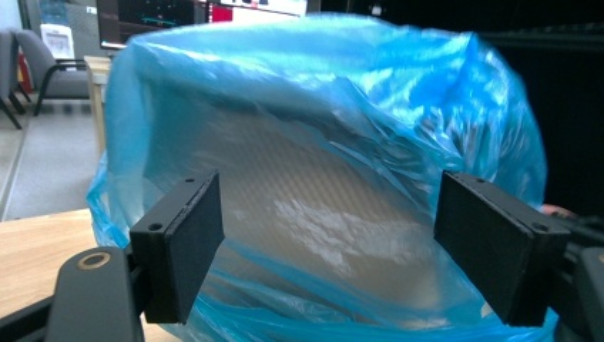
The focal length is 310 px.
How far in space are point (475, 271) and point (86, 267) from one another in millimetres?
92

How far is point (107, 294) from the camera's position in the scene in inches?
2.08

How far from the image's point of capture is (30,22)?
3.605m

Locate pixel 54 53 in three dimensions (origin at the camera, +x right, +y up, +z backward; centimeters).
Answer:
(-285.7, 136.0, -355.7)

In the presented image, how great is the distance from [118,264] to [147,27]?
2062 millimetres

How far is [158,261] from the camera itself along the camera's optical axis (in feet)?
0.217

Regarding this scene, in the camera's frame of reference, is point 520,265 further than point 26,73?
No

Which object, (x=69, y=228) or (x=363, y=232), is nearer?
(x=363, y=232)

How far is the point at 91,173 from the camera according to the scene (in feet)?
6.588

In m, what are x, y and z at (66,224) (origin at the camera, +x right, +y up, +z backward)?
(-0.351, -0.081, -0.458)

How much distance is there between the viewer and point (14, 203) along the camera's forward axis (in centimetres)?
159.2

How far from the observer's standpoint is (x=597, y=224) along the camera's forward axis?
0.214 meters

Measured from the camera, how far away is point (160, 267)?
0.067 meters

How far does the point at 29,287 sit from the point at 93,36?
4.198 m

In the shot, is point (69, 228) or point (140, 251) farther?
point (69, 228)

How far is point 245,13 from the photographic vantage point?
6.544 feet

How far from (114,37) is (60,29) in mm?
2776

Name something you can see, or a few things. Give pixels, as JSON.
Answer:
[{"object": "blue plastic bag", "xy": [335, 177]}]
